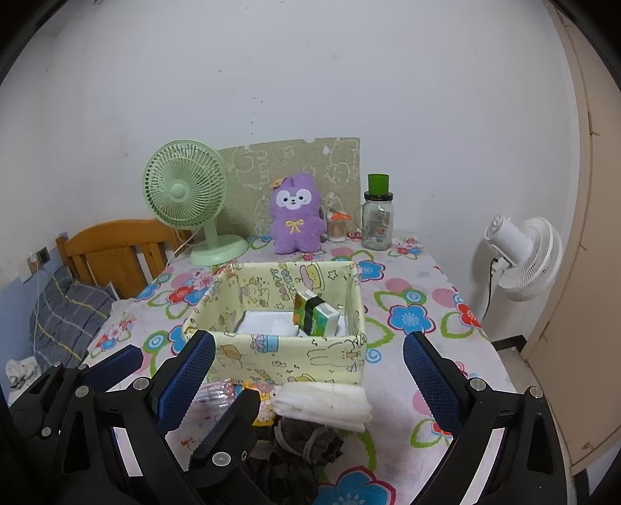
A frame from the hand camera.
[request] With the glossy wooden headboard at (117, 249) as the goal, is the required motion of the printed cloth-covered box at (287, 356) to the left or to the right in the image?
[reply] Left.
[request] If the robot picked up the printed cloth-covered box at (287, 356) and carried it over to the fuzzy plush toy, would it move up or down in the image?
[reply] Up.
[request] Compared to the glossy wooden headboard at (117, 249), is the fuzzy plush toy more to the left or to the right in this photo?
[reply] Right.
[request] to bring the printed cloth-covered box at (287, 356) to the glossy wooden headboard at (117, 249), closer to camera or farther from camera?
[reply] Farther.
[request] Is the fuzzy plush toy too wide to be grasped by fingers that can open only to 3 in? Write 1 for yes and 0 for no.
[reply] 1
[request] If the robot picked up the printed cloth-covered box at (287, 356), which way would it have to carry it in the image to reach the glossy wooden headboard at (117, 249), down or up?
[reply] Up.
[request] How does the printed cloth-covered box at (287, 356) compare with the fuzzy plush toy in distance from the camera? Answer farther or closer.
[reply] Closer.
